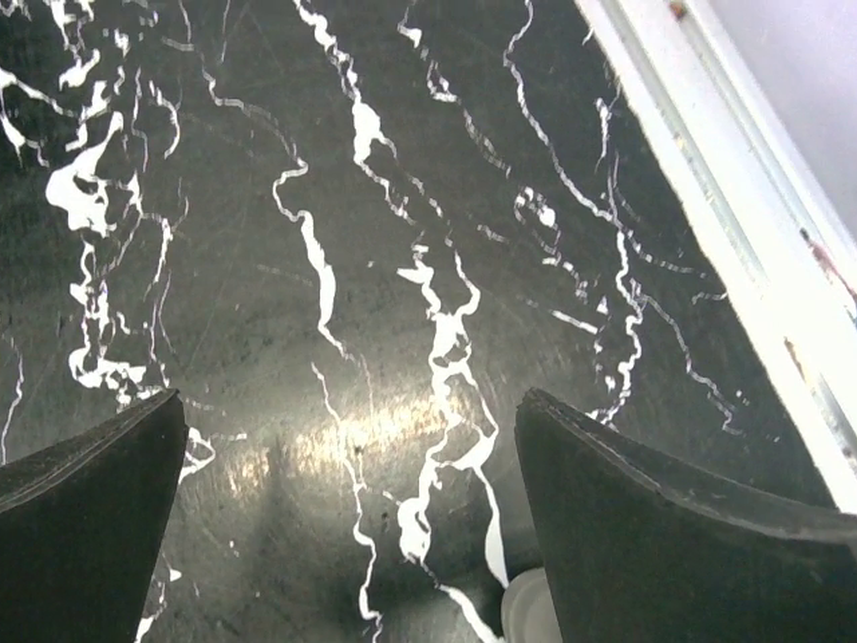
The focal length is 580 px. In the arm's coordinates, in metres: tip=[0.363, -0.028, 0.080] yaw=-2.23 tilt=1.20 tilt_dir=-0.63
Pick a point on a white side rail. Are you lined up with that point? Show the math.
White side rail: pixel (725, 228)
Where the gripper would land if lowered straight down: (361, 437)
Gap right in the image ~ 0.149 m
Gap up in the image ~ 0.081 m
Image right, in the arm's axes = (cos(yaw), sin(yaw)) = (cos(-2.23), sin(-2.23)) = (-0.612, -0.790)
Image up, in the arm's axes = (-sin(yaw), cos(yaw)) = (0.790, -0.612)
Move = gap right * image right + gap up * image up = 0.149 * (-0.612, -0.790) + 0.081 * (0.790, -0.612) = (-0.027, -0.167) m
Goal = tip + move = (0.363, -0.028) + (-0.027, -0.167) = (0.336, -0.195) m
Distance to move = sqrt((-0.027)**2 + (-0.167)**2) = 0.169 m
Lined up (within 0.02 m)? 0.169 >= 0.02, so no
